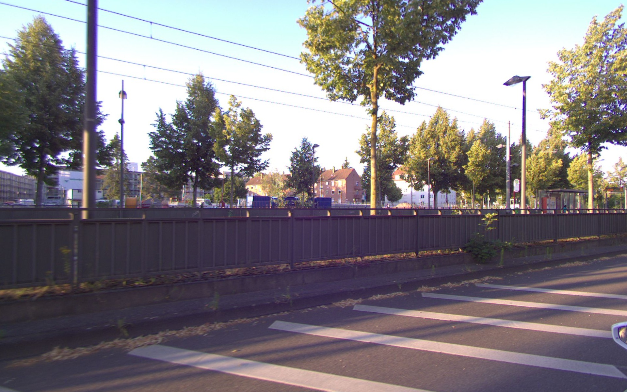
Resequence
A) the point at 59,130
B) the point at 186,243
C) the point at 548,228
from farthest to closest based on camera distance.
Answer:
the point at 59,130, the point at 548,228, the point at 186,243

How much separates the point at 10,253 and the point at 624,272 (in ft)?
35.3

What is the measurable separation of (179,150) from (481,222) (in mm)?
23770

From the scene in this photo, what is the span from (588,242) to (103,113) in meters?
30.2

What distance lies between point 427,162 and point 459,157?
546 cm

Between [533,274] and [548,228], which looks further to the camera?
[548,228]

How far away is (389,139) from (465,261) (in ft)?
45.4

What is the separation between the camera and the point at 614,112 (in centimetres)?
1088

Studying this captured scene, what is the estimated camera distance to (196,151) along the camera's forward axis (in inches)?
1023

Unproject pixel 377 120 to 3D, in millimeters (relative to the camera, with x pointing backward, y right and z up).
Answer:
(-6762, 1294, 1574)

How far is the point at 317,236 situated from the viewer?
5496mm

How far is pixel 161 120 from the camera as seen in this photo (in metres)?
24.3

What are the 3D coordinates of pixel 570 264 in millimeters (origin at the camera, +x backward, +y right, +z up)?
(-7813, 6179, -1541)

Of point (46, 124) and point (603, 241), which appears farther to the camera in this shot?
point (46, 124)

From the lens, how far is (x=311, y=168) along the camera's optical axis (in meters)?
33.5

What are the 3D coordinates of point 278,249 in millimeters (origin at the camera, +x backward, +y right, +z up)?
(-5111, -589, -786)

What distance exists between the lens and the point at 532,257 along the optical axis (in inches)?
314

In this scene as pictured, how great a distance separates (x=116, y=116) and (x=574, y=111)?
17.9 m

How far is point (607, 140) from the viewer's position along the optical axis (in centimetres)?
1136

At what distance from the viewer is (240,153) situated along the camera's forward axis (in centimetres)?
1612

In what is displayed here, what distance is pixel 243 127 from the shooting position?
51.4 ft

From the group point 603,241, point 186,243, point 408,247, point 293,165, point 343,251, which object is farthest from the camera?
point 293,165

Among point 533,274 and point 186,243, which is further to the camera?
point 533,274
